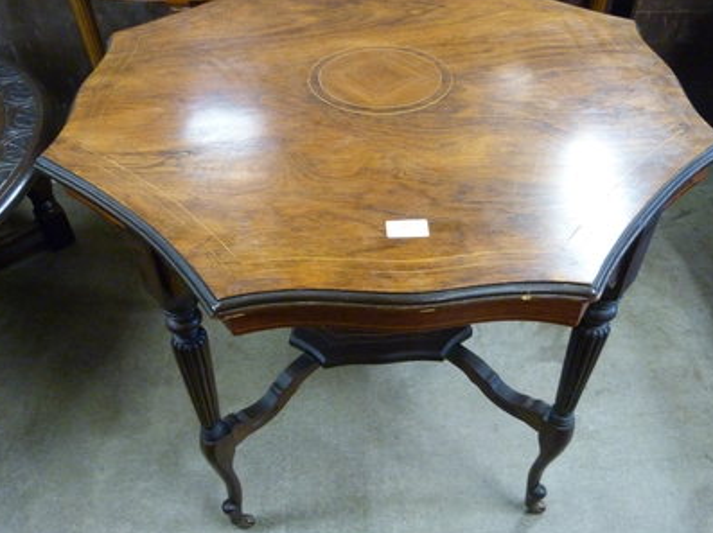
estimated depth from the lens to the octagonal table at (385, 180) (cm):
113.8
